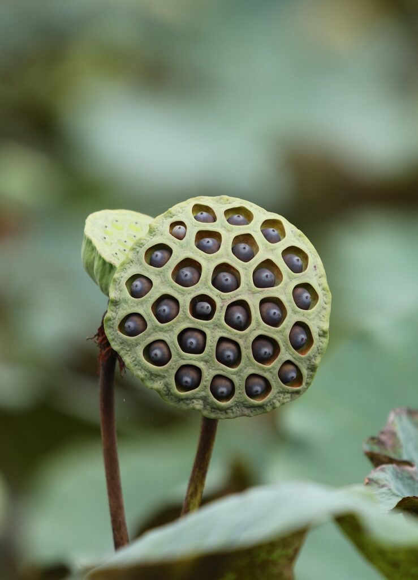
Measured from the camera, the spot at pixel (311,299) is 58.8 centimeters away.
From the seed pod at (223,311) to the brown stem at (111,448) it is 8.8 centimeters.
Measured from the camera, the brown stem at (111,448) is 59.3 centimeters away.
